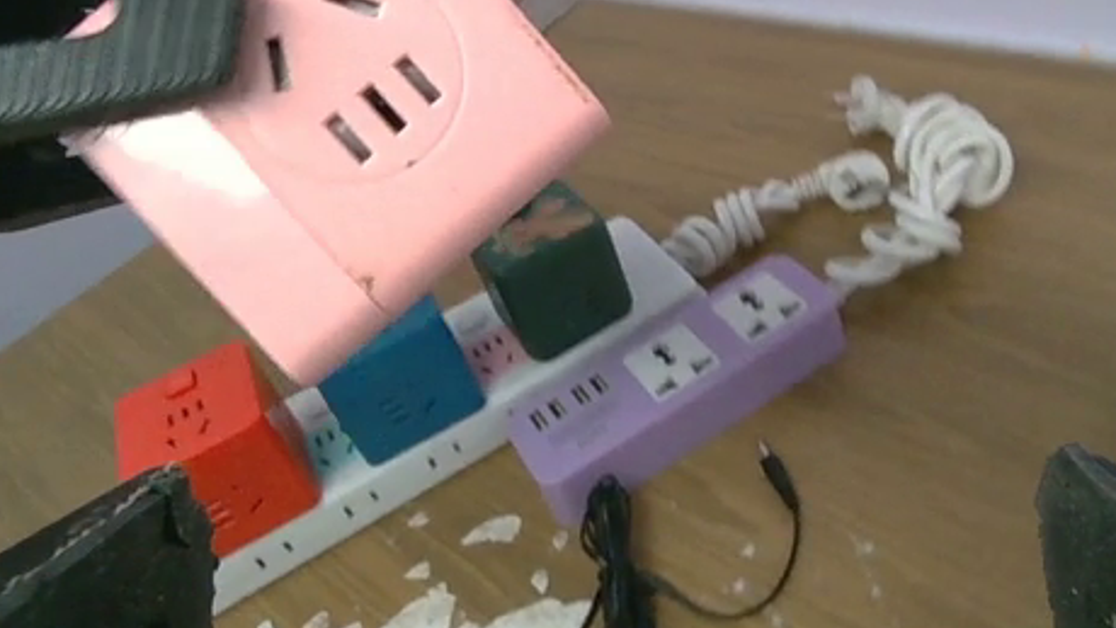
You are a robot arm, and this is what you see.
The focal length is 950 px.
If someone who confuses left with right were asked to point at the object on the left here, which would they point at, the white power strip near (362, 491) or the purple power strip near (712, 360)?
the purple power strip

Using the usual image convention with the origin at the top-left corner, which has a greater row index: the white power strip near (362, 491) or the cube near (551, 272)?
the white power strip

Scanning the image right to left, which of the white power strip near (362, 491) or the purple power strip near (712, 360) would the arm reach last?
the white power strip

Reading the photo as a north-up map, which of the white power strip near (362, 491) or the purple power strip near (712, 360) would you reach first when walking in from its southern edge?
the white power strip

